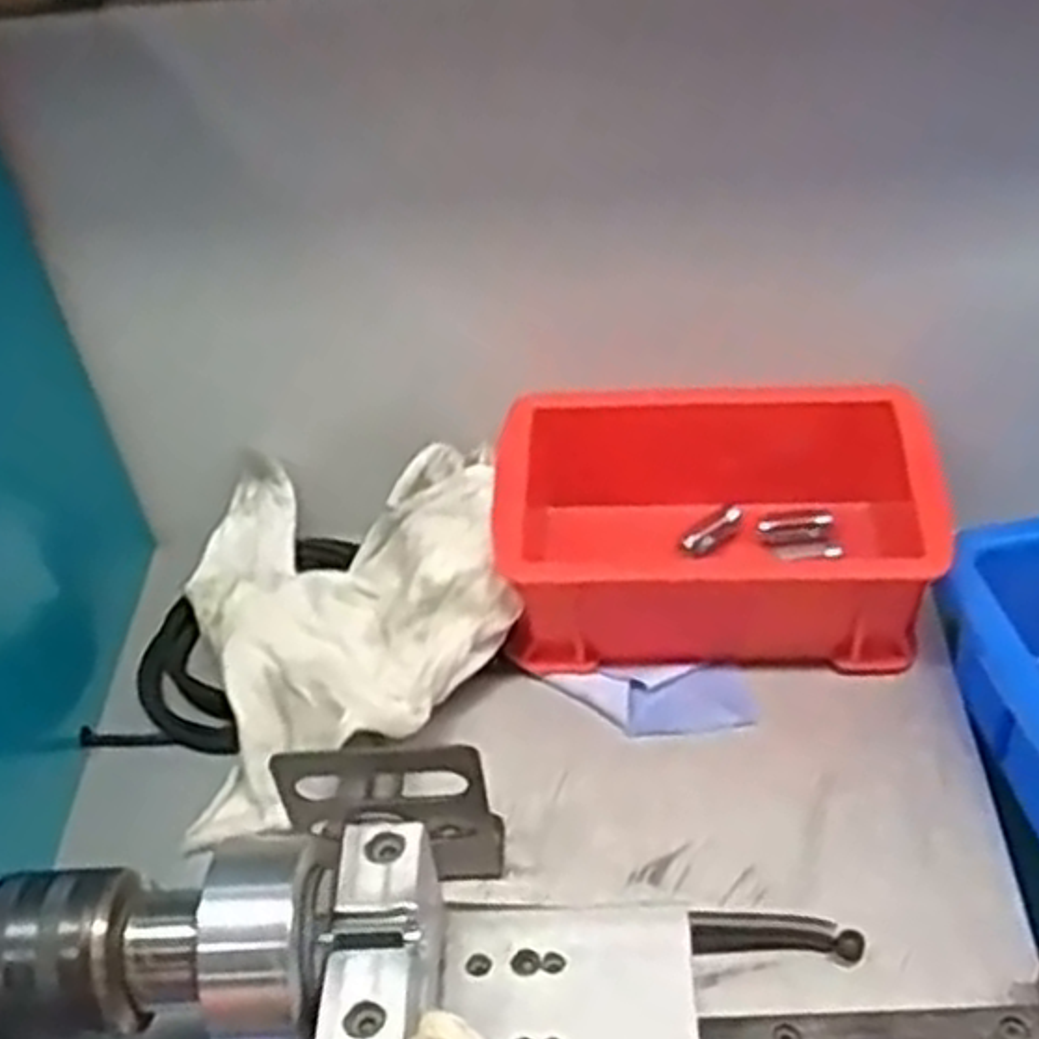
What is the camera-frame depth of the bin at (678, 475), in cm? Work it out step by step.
Opposite edges: (492, 529), (955, 529)
Physical span parallel to the image plane ≈ 16.7 cm
Span in the image = 955 − 492 = 463 px
Focal length ≈ 1280 px
Distance from the camera = focal length × physical span / span in the image = 1280 × 16.7 / 463 = 46.2 cm
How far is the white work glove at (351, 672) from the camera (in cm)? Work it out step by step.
Opposite edges: (271, 460), (271, 831)
Physical span parallel to the image plane ≈ 13.4 cm
Span in the image = 831 − 460 = 371 px
Distance from the camera = focal length × physical span / span in the image = 1280 × 13.4 / 371 = 46.2 cm
